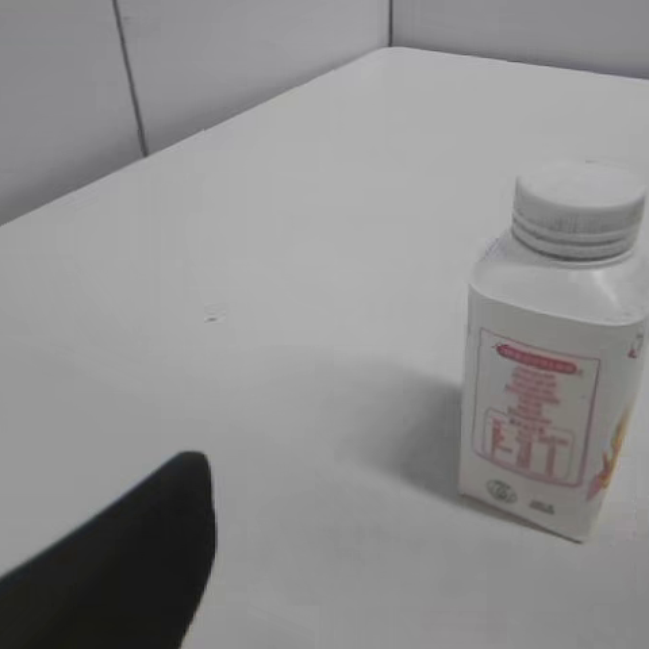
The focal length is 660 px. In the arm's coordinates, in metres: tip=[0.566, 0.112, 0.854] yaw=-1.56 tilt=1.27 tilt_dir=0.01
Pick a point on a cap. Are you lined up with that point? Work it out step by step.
Cap: at (579, 208)
Going straight down, the gripper lands: below the image
Error right in the image ≈ 0.041 m
Error up in the image ≈ 0.092 m
Image right, in the arm's axes = (cos(yaw), sin(yaw)) = (cos(-1.56), sin(-1.56)) = (0.011, -1.000)
Image up, in the arm's axes = (-sin(yaw), cos(yaw)) = (1.000, 0.011)
Move = error right × image right + error up × image up = 0.041 × (0.011, -1.000) + 0.092 × (1.000, 0.011) = (0.092, -0.040) m
New position = tip + move = (0.566, 0.112) + (0.092, -0.040) = (0.658, 0.072) m
Length of the move = √(0.092² + (-0.040)²) = 0.100 m
Lined up (within 0.02 m)? 0.100 ≥ 0.02, so no
